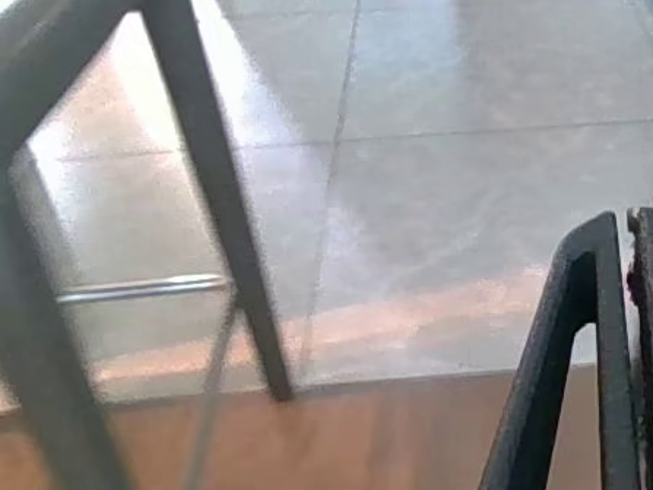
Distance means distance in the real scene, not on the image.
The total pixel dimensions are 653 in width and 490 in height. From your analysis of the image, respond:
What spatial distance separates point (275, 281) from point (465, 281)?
0.269 m

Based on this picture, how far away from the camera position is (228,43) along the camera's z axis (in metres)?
2.090

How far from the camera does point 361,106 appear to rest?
5.826ft

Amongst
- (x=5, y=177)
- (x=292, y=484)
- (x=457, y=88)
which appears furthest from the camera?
(x=457, y=88)

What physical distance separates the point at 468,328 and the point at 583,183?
1.270 feet

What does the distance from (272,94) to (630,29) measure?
73.9 cm

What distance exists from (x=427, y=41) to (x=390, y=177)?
0.524m

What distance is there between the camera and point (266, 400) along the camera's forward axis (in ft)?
3.879

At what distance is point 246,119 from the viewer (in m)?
1.795

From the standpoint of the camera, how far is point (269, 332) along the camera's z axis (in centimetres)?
110.6

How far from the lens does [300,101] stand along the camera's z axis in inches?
71.60

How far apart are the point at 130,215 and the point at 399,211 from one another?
16.64 inches

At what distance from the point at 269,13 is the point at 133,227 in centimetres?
81.6

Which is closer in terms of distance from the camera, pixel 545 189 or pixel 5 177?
pixel 5 177

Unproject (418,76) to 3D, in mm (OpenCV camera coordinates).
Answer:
(182, -324, 1835)

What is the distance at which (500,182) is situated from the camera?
1493mm

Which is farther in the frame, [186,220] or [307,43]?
[307,43]

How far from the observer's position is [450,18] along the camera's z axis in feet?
6.738

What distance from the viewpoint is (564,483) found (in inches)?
38.88

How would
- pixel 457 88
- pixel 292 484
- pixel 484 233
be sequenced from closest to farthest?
pixel 292 484 < pixel 484 233 < pixel 457 88

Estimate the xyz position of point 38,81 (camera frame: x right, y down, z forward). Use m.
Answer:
(-0.159, -0.093, 0.594)

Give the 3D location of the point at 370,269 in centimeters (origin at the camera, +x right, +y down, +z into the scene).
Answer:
(6.7, 3.5, 136.7)
